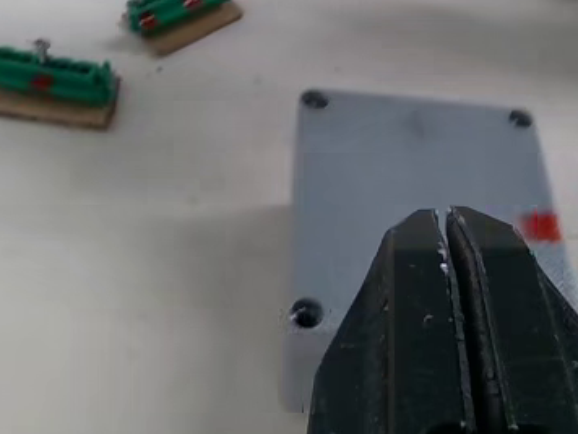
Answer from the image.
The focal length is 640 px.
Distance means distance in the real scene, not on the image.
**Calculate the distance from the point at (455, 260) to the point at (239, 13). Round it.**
approximately 9 inches

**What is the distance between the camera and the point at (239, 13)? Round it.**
approximately 11 inches

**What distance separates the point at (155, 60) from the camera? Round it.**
approximately 11 inches

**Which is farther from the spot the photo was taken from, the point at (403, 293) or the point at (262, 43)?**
the point at (262, 43)

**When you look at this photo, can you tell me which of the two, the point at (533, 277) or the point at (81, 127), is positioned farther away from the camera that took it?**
the point at (81, 127)

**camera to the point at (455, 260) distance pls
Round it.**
approximately 3 inches

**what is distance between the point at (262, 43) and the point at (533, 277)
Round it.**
approximately 9 inches

